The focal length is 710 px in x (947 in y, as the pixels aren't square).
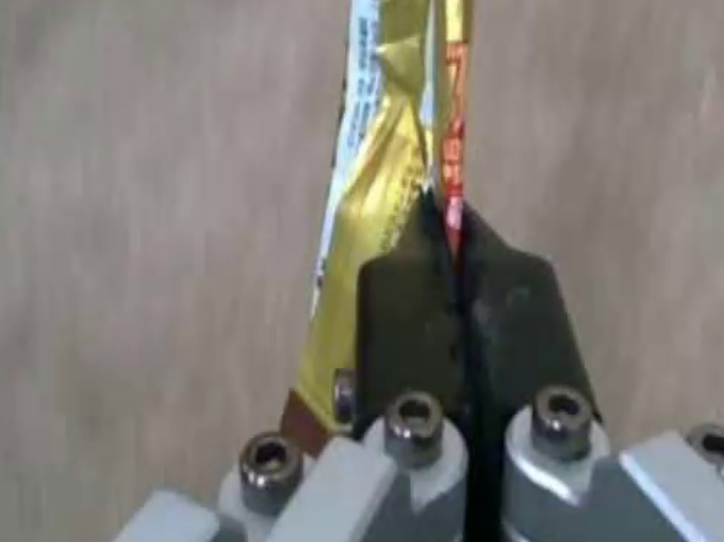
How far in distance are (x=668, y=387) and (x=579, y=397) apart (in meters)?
0.188

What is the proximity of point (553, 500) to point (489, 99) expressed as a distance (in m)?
0.275

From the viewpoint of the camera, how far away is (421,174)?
143 millimetres

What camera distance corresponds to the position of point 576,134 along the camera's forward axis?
32.5cm

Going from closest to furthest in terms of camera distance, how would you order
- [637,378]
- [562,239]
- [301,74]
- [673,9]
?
[637,378] → [562,239] → [673,9] → [301,74]

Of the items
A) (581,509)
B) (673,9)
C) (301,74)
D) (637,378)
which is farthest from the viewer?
(301,74)

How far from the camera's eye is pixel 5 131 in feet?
1.420

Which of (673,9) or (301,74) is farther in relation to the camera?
(301,74)

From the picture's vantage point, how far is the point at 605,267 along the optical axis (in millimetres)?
291

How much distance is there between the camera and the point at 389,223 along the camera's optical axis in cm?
14.6

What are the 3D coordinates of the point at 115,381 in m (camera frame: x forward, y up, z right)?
(0.329, -0.038, -0.114)

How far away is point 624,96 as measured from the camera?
1.075 ft

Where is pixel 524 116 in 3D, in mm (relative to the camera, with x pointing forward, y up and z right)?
(337, 56, 78)

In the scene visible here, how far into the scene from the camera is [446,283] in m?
0.120

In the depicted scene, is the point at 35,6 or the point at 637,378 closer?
the point at 637,378

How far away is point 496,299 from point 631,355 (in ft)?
0.579

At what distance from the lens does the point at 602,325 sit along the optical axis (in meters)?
0.279

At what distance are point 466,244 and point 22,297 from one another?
30.8cm

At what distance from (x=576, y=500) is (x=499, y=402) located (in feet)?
0.049

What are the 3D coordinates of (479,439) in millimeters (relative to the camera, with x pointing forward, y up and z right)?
(103, -18, 17)

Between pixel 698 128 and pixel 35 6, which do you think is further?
pixel 35 6

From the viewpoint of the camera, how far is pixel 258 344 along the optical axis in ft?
1.047

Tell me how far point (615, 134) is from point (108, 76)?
298 millimetres
